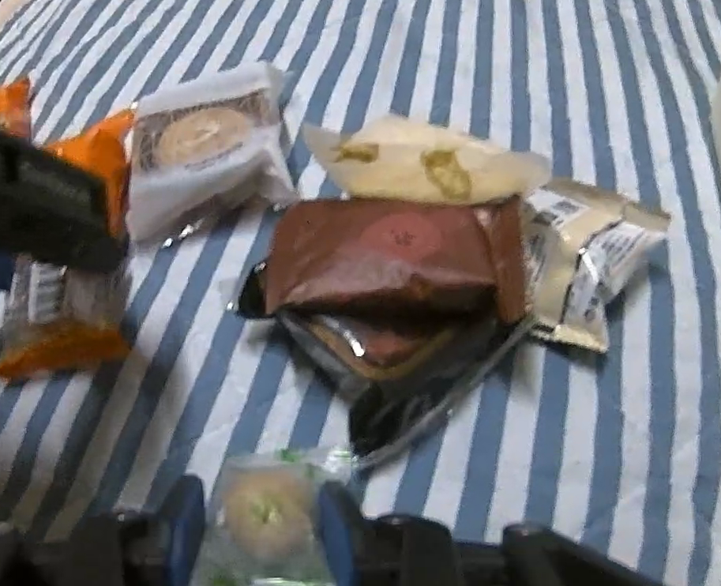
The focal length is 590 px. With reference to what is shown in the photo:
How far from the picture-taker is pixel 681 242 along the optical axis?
227mm

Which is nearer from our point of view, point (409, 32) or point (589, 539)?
point (589, 539)

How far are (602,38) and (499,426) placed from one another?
24.9 cm

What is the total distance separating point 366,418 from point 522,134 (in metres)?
0.170

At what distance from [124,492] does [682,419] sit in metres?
0.202

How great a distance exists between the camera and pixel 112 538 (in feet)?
0.264

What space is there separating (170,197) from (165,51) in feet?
0.502

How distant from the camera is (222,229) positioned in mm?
254

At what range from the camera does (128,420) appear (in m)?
0.204

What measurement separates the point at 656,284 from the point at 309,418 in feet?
0.486

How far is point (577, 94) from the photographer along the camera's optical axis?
0.284 meters

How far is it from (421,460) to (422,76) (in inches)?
8.22

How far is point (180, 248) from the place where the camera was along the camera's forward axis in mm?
250

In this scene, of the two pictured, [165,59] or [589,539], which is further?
[165,59]

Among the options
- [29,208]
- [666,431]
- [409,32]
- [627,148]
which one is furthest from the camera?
[409,32]

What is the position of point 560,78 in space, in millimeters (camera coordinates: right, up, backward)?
(111, 117, -292)

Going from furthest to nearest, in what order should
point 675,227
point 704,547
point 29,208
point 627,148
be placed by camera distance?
point 627,148, point 675,227, point 704,547, point 29,208

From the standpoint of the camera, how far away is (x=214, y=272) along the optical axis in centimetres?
24.1

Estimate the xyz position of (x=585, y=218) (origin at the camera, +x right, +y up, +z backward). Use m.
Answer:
(0.087, 0.030, -0.214)

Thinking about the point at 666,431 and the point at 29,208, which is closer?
the point at 29,208

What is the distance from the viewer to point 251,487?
0.393 feet

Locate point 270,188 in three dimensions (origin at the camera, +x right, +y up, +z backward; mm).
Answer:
(-37, 44, -243)

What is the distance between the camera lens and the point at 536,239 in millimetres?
216
